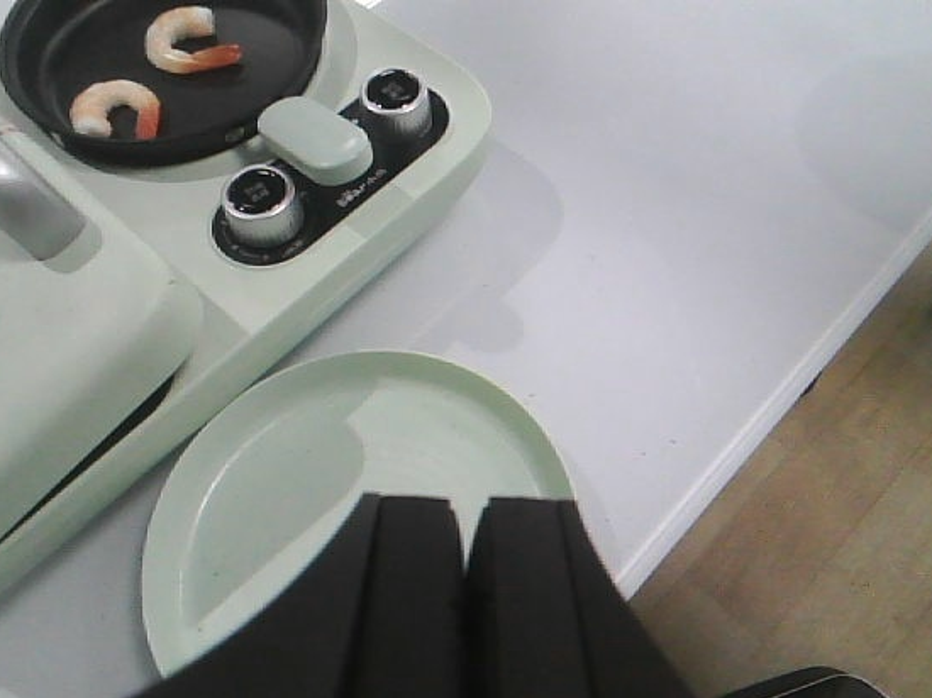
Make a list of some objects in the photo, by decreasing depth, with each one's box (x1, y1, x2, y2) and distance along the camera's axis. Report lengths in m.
1. shrimp: [146, 5, 242, 75], 0.451 m
2. shrimp: [69, 80, 161, 141], 0.421 m
3. pale green plate: [142, 351, 573, 674], 0.375 m

